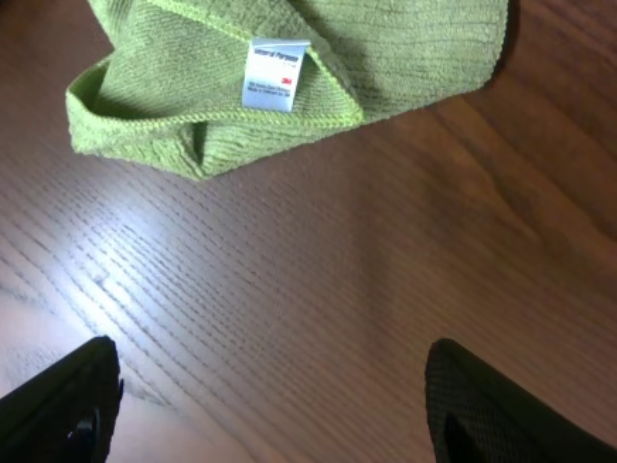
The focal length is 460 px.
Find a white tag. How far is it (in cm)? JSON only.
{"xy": [276, 54], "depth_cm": 18.3}
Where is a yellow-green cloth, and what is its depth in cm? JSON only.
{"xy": [399, 14], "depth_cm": 20.8}
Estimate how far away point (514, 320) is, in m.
0.21
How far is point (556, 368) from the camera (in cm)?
20.9
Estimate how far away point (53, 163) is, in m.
0.24
